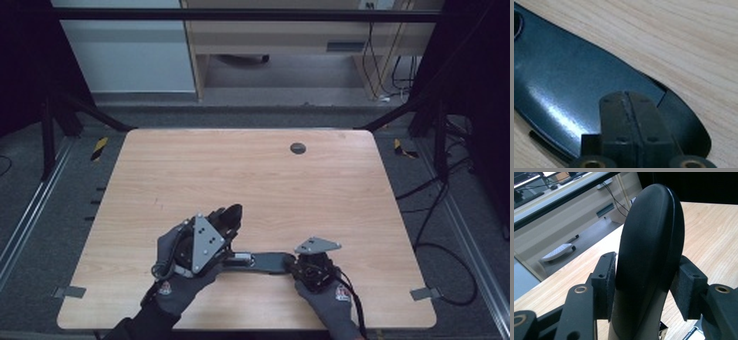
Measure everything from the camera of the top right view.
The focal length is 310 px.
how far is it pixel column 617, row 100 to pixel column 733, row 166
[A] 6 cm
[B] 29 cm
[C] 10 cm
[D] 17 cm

[A] 6 cm

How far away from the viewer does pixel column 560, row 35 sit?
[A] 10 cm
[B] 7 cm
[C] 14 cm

[C] 14 cm

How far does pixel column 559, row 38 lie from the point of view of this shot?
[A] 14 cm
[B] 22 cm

[A] 14 cm

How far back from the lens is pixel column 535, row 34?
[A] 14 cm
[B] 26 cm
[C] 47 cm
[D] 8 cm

[A] 14 cm

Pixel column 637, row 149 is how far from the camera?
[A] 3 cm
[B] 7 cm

[B] 7 cm

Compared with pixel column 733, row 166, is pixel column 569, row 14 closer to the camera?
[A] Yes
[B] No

[B] No

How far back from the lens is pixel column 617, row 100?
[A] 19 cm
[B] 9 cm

[B] 9 cm

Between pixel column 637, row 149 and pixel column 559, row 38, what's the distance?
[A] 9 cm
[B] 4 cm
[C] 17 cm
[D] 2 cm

[A] 9 cm

